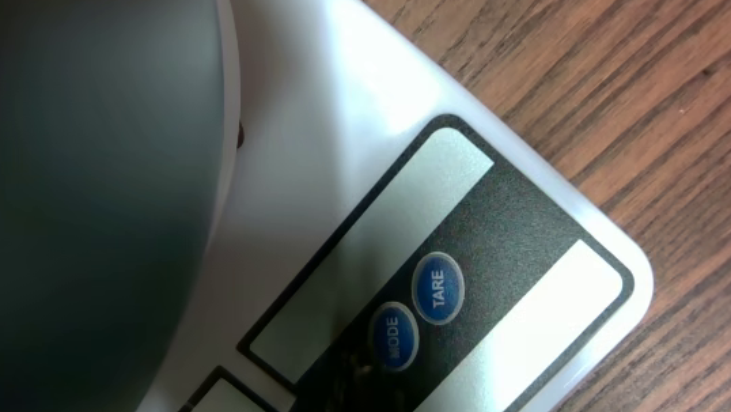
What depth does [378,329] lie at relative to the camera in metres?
0.095

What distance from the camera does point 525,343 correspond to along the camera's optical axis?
9.5 cm

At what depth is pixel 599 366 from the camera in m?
0.109

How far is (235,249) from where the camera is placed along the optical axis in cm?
9.4

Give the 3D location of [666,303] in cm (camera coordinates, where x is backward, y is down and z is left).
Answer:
(-10.6, 2.4, -7.2)

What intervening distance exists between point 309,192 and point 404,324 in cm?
3.5

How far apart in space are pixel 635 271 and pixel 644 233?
0.061 ft

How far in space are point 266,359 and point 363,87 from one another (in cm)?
6.2

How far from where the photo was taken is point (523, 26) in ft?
0.355

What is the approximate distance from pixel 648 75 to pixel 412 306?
7.7 centimetres

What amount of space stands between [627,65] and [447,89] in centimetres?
4.9

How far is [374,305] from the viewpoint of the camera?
9.4cm

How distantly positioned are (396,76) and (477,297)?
49 millimetres

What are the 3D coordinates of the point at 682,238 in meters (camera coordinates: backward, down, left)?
(-0.106, 0.008, -0.075)

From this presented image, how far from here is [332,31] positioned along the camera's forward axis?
0.294 ft

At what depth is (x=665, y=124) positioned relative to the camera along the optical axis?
10.5 cm

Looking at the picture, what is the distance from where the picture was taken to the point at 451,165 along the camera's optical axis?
9.1 centimetres

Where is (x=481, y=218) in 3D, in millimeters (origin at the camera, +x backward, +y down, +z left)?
(-92, 3, -24)
